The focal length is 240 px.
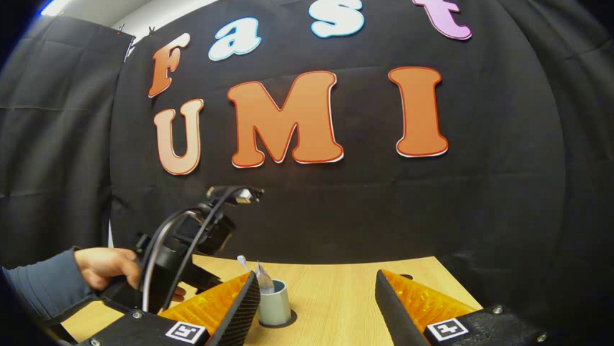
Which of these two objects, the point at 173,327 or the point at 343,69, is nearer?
the point at 173,327

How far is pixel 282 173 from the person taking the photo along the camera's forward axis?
0.692 m

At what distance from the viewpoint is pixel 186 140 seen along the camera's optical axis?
0.768 metres

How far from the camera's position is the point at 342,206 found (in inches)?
26.26

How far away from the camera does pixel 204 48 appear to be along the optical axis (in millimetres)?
747

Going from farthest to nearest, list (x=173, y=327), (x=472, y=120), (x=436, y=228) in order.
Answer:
1. (x=436, y=228)
2. (x=472, y=120)
3. (x=173, y=327)

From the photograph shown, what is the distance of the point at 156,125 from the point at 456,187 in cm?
115.5

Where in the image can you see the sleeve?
(40, 284)

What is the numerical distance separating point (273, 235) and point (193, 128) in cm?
51.6

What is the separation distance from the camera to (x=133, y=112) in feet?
2.783

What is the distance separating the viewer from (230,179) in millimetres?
737

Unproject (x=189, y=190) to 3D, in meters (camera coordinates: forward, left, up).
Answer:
(0.787, 0.443, -0.072)

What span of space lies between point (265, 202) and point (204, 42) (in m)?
0.791

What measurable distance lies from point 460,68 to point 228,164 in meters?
0.835

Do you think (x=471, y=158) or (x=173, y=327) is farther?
(x=471, y=158)

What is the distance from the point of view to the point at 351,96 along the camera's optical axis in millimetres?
617

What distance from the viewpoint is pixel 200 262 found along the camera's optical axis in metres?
0.757

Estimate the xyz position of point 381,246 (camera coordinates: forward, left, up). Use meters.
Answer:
(0.661, -0.232, -0.263)
